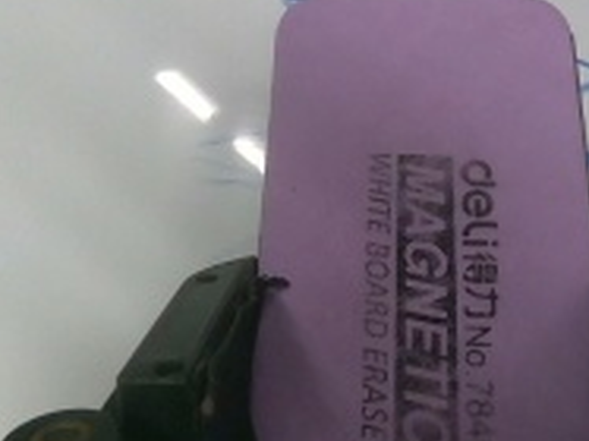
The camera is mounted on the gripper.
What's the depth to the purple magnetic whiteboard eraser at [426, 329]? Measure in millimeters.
84 mm.

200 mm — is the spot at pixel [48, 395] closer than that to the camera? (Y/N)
Y.

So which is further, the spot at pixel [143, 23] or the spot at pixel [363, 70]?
The spot at pixel [143, 23].

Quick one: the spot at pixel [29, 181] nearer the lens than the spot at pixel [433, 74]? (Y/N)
N.

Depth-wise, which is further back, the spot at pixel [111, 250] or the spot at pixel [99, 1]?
The spot at pixel [99, 1].

